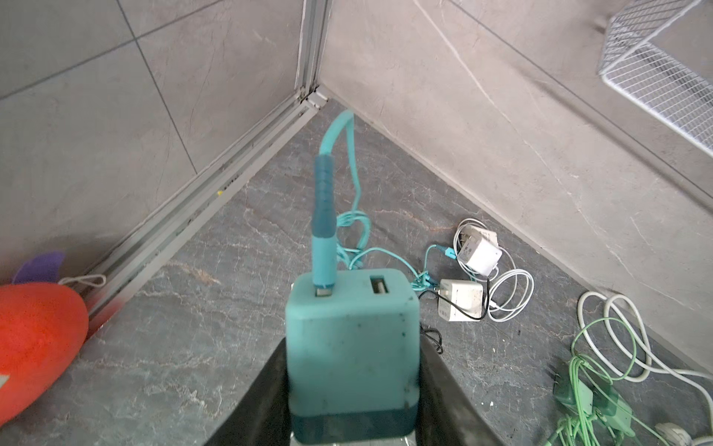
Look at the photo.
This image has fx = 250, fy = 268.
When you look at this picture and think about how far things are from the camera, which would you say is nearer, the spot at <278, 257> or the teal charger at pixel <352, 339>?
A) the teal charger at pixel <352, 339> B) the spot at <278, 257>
A)
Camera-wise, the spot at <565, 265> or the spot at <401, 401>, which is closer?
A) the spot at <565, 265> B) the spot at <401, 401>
B)
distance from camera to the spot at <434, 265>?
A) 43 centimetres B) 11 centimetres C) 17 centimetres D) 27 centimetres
A)
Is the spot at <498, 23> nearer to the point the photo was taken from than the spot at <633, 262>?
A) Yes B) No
A)
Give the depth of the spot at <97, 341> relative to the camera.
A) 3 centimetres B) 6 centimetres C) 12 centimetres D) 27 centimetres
D)
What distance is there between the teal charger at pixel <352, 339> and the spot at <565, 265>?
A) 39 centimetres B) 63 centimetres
B)
